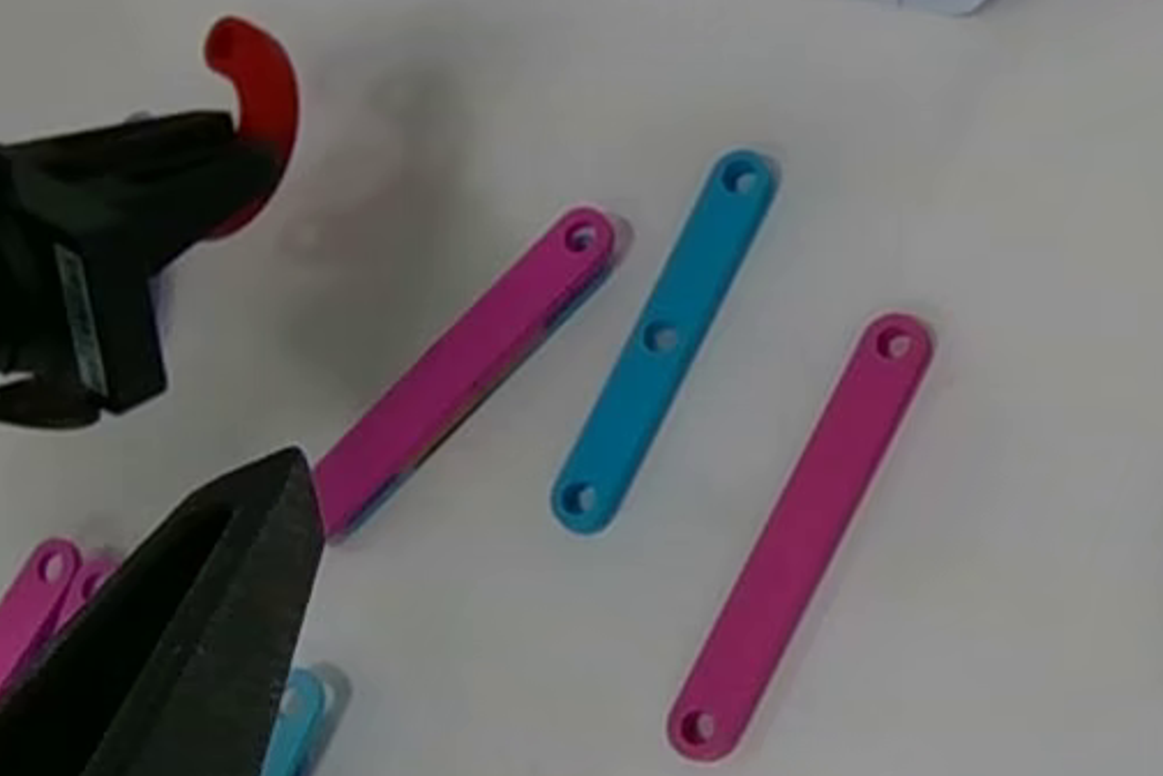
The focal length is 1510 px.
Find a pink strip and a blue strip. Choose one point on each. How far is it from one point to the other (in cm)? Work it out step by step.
Pink strip: pixel (854, 428), depth: about 39.7 cm
Blue strip: pixel (741, 185), depth: about 43.4 cm
Difference across the image: about 7.9 cm
Depth difference = 43.4 - 39.7 = 3.7 cm
Straight-line distance = sqrt(difference across the image^2 + depth difference^2) = sqrt(7.9^2 + 3.7^2) = 8.7 cm
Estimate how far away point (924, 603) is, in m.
0.385
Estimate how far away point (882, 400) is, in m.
0.397
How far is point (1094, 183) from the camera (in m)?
0.402
